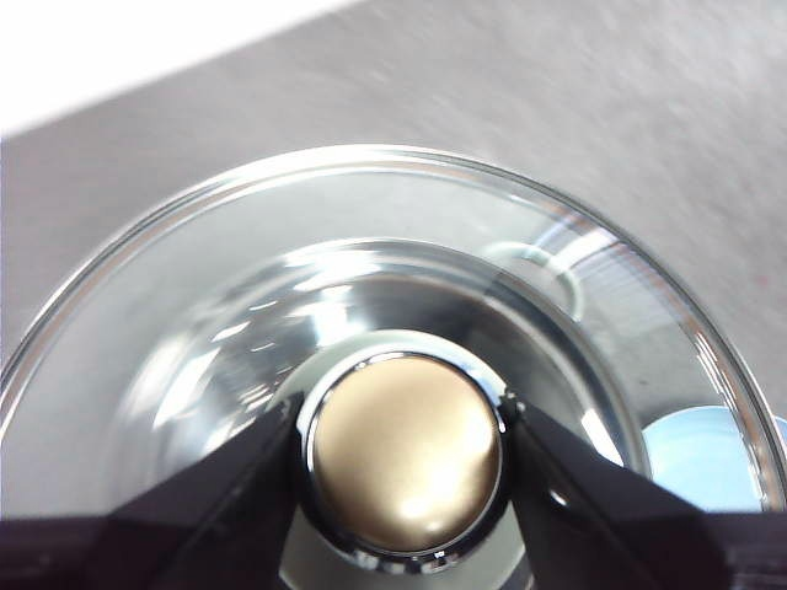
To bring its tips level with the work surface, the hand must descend 266 mm.
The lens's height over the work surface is 393 mm.
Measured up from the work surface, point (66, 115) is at 0 mm.
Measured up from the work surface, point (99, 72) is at 20 mm.
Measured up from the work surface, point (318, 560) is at 265 mm.
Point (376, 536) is 285 mm above the work surface.
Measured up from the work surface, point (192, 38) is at 19 mm.
